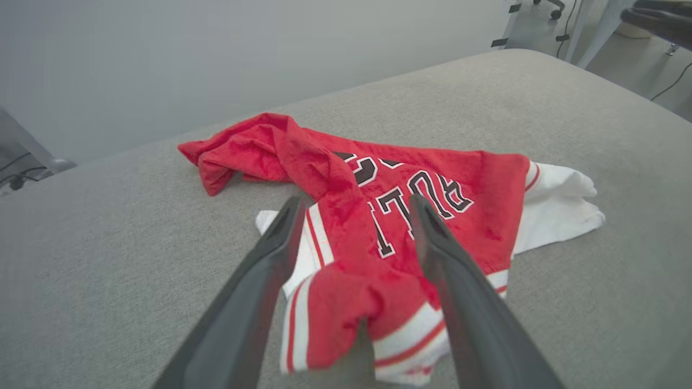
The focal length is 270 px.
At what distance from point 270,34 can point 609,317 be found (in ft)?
2.112

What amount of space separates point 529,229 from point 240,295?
0.280 meters

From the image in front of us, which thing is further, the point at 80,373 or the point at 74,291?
the point at 74,291

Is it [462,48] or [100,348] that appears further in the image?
[462,48]

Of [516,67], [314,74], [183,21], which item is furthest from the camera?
[314,74]

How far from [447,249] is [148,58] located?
612 mm

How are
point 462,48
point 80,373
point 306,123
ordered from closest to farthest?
point 80,373 < point 306,123 < point 462,48

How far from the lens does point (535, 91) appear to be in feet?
1.428

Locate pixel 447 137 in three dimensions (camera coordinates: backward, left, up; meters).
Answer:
(-0.348, -0.135, 0.065)

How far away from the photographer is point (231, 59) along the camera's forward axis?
1.732ft

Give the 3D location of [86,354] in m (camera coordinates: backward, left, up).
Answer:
(-0.188, 0.199, -0.129)

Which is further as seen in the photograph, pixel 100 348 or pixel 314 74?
pixel 314 74

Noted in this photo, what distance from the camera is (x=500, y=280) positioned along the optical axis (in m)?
0.201

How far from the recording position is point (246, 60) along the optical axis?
540mm

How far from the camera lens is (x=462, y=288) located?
0.215 feet

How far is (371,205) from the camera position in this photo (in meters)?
0.260

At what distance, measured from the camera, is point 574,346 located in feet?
0.657

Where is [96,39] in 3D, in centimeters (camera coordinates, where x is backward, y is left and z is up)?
(-42.1, 42.1, 24.8)

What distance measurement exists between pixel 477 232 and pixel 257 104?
549 millimetres

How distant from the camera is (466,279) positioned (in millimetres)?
67

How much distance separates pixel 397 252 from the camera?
0.759 ft

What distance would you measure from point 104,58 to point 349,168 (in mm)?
516

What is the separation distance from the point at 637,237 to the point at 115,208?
556 mm
